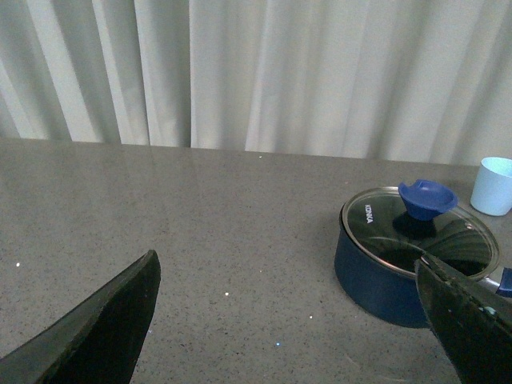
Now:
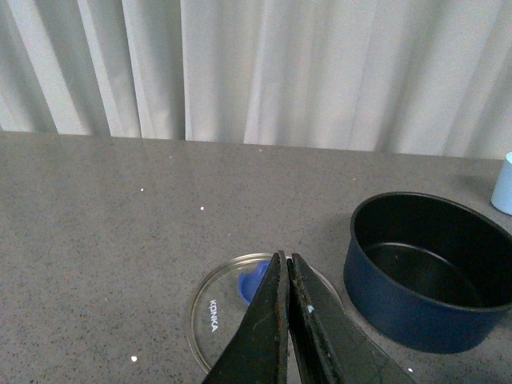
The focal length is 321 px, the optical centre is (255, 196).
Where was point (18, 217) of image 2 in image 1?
[40, 214]
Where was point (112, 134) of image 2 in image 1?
[122, 142]
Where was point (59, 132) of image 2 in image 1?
[73, 139]
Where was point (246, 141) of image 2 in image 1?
[247, 148]
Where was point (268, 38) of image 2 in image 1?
[268, 54]
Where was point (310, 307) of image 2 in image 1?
on the gripper
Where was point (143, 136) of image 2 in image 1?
[152, 144]
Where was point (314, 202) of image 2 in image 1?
[310, 203]
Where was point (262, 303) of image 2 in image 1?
on the gripper
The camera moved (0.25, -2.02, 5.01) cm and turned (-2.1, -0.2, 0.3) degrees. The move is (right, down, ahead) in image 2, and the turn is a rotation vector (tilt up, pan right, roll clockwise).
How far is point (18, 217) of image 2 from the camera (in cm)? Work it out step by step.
In image 1: (40, 214)
Lens distortion: small
With the camera's turn undone = (40, 214) rotated by (2.1, 0.2, -0.3) degrees = (42, 203)
Parallax in x = 42 − 18 = 24 px
Pixels from centre = 42 − 255 = -213 px
Depth = (focal length × move right − pixels from centre × move ahead) / parallax = (321 × 0.25 − (-213) × 5.01) / 24 = (80.25 − (-1067.13)) / 24 = 1147.38 / 24 = 47.8 cm
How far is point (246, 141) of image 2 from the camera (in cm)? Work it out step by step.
In image 1: (247, 148)
Lens distortion: small
With the camera's turn undone = (247, 148) rotated by (2.1, 0.2, -0.3) degrees = (248, 136)
Parallax in y = 136 − 141 = -5 px, too small to triangulate
Estimated depth ≈ 69.2 cm
